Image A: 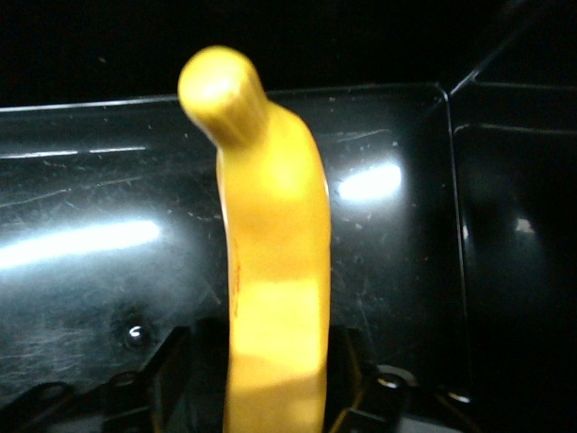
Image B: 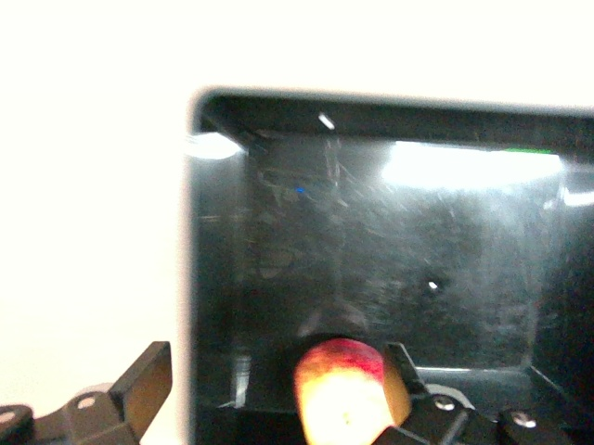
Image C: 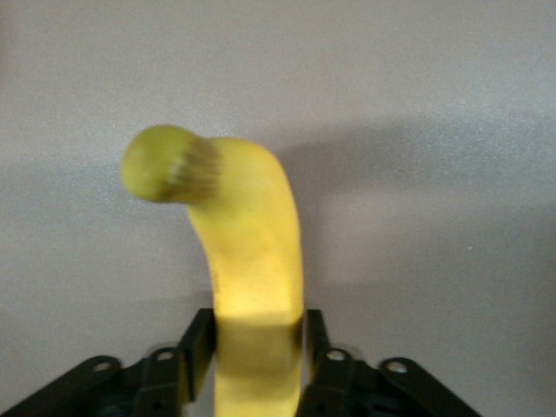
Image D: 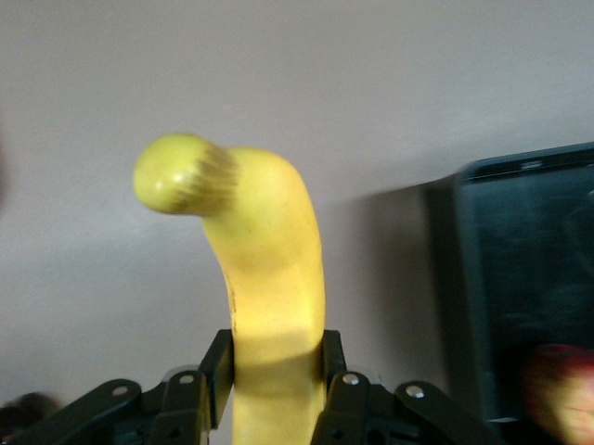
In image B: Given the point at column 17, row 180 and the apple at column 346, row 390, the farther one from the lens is the point at column 17, row 180.
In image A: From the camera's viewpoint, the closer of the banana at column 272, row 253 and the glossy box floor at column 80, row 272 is the banana.
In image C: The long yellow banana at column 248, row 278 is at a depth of 13.2 cm.
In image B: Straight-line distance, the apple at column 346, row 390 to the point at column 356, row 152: 15.8 cm.
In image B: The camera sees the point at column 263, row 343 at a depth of 27.7 cm.
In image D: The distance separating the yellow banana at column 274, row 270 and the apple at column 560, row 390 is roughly 26.7 cm.
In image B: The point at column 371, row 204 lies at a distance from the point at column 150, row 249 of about 16.9 cm.
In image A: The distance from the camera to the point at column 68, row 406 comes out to 10.3 cm.
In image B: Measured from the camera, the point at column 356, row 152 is 25.7 cm away.
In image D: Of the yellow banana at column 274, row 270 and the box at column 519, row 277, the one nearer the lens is the yellow banana.
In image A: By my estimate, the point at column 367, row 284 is 16.4 cm from the camera.
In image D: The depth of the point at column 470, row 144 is 30.6 cm.
